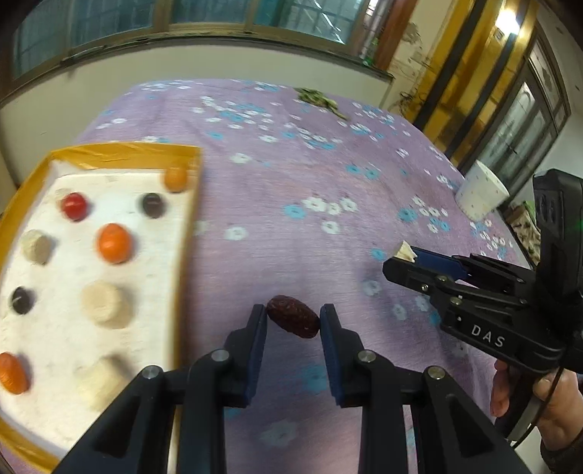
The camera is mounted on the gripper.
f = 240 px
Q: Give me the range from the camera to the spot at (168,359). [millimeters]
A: 134 millimeters
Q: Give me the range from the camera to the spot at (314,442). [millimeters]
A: 119 millimeters
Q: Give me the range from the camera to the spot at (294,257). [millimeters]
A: 221 millimeters
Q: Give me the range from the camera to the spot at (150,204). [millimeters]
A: 194 millimeters
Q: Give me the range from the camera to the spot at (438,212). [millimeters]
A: 354 millimeters
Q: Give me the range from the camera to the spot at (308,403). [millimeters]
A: 139 millimeters
